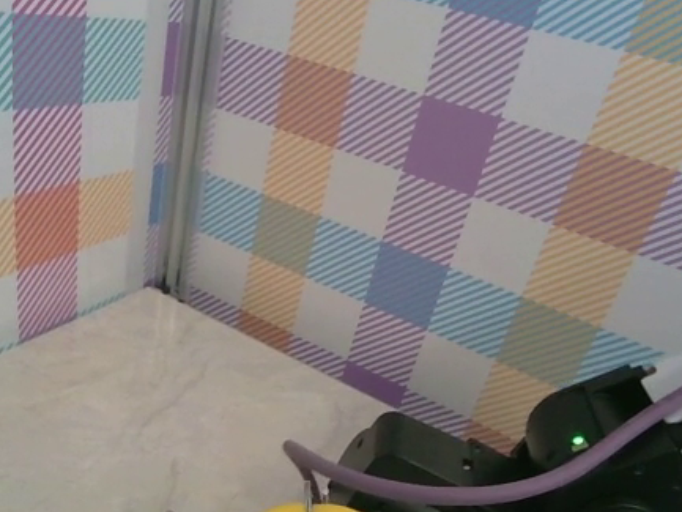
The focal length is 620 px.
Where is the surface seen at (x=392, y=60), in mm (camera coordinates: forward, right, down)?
(700, 56, -213)

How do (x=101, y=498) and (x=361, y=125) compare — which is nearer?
(x=101, y=498)

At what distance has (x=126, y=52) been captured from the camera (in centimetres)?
70.0

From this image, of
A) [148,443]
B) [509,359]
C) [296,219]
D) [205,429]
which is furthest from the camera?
[296,219]

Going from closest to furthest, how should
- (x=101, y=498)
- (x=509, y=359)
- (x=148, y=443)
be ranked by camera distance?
(x=101, y=498) → (x=148, y=443) → (x=509, y=359)

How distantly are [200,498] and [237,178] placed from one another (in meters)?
0.438

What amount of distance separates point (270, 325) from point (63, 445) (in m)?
0.367

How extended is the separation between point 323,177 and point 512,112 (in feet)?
0.769

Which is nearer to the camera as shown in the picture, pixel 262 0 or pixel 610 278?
pixel 610 278

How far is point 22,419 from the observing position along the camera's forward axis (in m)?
0.566

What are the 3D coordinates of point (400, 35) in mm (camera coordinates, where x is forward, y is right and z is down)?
(690, 64, -236)

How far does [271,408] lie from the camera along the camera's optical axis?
672 millimetres

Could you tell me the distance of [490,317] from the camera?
0.728 metres

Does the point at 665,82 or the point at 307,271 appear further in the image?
the point at 307,271

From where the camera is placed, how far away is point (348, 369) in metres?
0.832

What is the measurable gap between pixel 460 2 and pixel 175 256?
496 mm

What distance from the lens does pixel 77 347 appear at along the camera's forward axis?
68.9cm

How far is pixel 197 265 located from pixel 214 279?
35mm

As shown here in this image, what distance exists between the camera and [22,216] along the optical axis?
643 millimetres

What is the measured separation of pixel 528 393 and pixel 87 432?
492mm

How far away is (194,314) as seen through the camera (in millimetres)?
813

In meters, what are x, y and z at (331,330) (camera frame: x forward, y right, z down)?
(0.828, -0.013, 0.100)

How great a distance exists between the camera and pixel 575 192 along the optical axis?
0.655m
